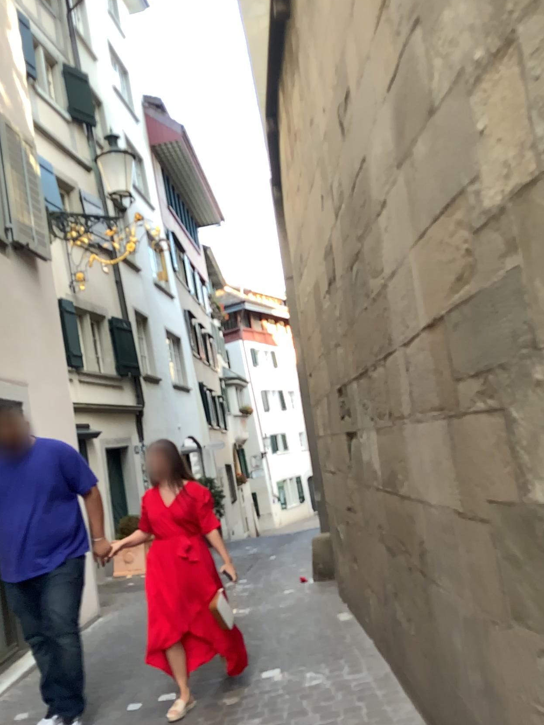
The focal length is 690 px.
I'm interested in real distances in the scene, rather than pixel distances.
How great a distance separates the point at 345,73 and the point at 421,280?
4.32 ft

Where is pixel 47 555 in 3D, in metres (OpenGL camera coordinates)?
(-1.25, -1.08, -3.88)

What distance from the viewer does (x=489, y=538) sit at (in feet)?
6.34

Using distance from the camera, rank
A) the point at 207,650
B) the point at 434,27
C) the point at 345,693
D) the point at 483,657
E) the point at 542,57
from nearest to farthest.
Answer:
the point at 542,57 → the point at 434,27 → the point at 483,657 → the point at 345,693 → the point at 207,650

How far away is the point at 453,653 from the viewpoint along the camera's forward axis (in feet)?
7.79

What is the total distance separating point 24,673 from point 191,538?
1751 millimetres

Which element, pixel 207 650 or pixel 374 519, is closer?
pixel 374 519

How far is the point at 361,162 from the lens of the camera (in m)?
2.94

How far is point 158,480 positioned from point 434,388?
2.41m

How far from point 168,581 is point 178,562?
0.13 meters

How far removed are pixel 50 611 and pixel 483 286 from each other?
317 cm

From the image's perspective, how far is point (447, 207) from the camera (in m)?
1.93

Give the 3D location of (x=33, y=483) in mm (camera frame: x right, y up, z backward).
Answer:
(-1325, -674, -3881)

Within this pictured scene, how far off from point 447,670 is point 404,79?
2024mm

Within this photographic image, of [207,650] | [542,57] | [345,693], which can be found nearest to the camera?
[542,57]

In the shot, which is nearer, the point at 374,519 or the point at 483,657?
the point at 483,657

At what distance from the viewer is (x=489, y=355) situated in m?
1.76

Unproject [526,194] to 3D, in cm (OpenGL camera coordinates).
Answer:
(55, 36, -148)

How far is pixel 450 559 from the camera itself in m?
2.33

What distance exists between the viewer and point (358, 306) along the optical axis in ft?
11.4

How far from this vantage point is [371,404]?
3415mm

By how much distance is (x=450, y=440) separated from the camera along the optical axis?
217cm
